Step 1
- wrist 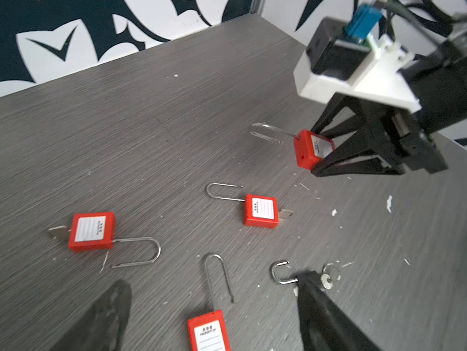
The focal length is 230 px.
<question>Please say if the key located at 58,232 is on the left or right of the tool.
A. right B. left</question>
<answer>B</answer>
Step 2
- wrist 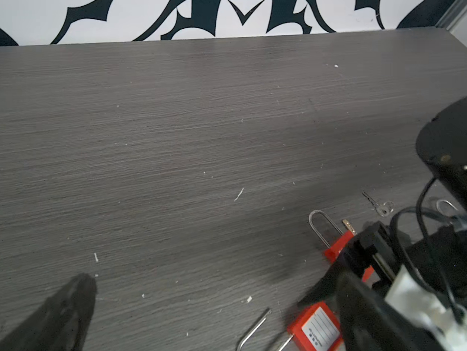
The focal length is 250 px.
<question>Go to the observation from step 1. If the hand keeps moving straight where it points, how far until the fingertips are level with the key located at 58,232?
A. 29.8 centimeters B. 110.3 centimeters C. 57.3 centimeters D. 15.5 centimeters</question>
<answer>D</answer>
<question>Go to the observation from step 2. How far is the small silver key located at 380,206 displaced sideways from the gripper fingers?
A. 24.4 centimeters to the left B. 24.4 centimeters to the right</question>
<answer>B</answer>
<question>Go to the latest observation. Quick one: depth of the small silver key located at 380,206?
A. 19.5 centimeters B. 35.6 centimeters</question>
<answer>B</answer>
